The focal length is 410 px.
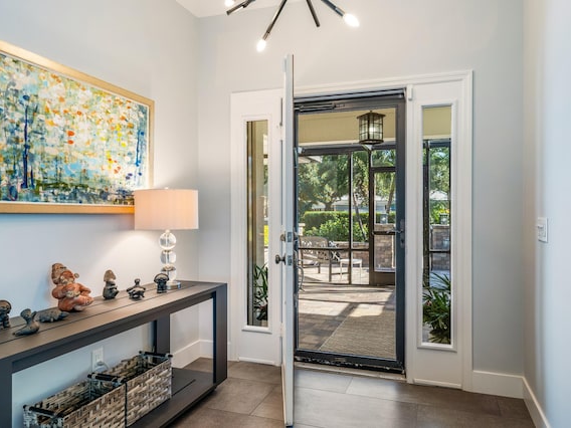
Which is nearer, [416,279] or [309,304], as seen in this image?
[416,279]

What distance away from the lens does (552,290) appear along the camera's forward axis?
205 cm

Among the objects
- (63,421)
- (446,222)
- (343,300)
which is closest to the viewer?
(63,421)

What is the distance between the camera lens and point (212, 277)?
3.46m

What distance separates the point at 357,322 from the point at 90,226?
280 centimetres

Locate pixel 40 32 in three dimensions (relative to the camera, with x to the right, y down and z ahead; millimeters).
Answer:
(-1238, -918, 2082)

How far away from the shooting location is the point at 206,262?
3.47 m

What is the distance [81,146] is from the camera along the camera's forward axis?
228 cm

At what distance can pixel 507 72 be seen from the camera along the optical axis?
8.86 feet

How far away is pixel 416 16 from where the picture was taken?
288 cm

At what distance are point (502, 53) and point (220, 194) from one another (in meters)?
2.29

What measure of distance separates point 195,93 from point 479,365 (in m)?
2.99

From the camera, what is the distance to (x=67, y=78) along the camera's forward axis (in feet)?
7.24

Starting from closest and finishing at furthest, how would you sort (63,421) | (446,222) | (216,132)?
(63,421)
(446,222)
(216,132)

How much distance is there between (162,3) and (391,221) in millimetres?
2613

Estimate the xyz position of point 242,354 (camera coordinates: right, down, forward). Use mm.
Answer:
(-351, 1155, 3376)

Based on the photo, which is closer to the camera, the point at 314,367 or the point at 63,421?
the point at 63,421

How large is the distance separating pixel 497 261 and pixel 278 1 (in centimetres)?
250

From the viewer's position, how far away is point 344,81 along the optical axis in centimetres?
308

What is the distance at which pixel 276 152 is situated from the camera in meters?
3.29

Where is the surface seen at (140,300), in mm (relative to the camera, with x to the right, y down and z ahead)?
(-824, 494, 2333)

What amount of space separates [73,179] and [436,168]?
7.68ft
